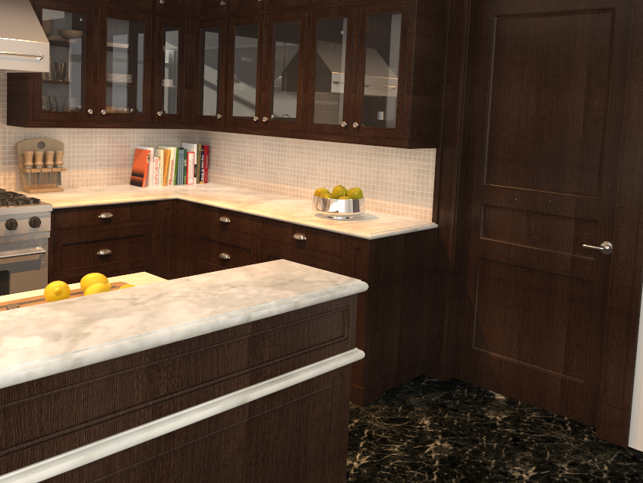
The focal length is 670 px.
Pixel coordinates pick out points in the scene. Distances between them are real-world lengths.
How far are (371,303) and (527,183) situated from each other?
3.45 feet

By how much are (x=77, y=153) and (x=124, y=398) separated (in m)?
3.66

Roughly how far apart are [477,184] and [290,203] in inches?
49.3

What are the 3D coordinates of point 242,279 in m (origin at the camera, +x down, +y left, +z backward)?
(0.10, 0.20, -1.73)

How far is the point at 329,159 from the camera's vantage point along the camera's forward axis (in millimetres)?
4397

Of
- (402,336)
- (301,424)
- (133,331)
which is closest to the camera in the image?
(133,331)

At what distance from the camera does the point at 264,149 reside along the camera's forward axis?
4.81 m

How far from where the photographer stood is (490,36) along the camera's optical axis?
3588mm

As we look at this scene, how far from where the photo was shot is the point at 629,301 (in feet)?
10.5

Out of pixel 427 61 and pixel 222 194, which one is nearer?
pixel 427 61

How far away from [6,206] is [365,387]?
222 centimetres

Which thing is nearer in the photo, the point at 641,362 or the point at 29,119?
the point at 641,362

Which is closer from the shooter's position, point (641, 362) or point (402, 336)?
point (641, 362)

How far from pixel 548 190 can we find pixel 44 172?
3.11 m

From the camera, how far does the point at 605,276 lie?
132 inches

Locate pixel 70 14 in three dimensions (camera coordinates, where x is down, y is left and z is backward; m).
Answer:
(-1.42, 1.58, -4.10)

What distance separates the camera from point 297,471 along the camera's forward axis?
5.70 ft

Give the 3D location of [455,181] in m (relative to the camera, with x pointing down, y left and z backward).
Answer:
(-0.34, -0.75, -3.76)

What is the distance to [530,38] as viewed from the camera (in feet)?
11.3

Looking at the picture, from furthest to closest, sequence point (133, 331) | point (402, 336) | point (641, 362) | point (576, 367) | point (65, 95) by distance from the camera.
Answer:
point (65, 95) → point (402, 336) → point (576, 367) → point (641, 362) → point (133, 331)

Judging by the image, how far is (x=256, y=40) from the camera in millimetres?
4316

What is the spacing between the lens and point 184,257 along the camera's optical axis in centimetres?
459

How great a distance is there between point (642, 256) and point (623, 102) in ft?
2.41
